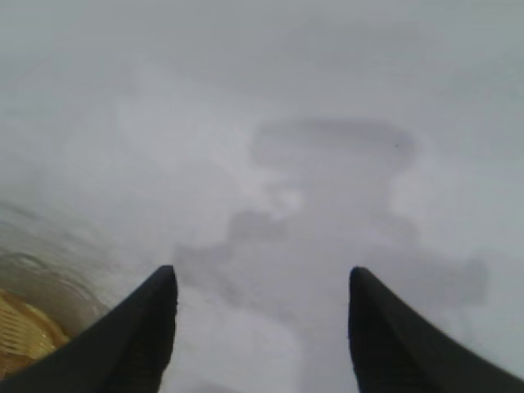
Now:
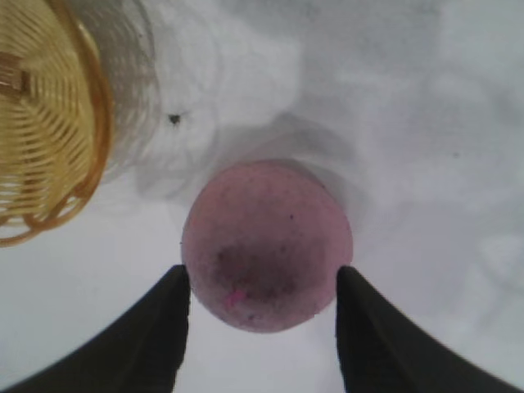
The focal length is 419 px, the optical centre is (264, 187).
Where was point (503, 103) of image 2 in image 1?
[347, 369]
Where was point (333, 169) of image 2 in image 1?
out of view
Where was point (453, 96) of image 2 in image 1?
[315, 366]
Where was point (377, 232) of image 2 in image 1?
out of view
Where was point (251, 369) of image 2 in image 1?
out of view
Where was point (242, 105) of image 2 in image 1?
[182, 378]
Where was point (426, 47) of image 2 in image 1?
[293, 336]
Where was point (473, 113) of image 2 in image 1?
[330, 377]
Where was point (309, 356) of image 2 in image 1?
out of view
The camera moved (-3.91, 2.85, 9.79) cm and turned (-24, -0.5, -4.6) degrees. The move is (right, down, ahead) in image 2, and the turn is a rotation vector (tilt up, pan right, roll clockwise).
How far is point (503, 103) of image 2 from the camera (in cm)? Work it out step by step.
In image 1: (347, 369)
Lens distortion: small
Corrected for the turn = (347, 369) rotated by (24, 0.5, 4.6) degrees = (337, 189)
Shift in x = 337 − 503 = -166 px
Pixels from centre = 337 − 264 = 73 px
Depth = (focal length × move right − pixels from centre × move ahead) / shift = (419 × (-3.91) − 73 × 9.79) / (-166) = (-1638.29 − 714.67) / (-166) = -2352.96 / (-166) = 14.2 cm
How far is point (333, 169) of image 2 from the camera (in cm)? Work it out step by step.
In image 1: out of view, so can't triangulate
Estimated depth ≈ 16.1 cm
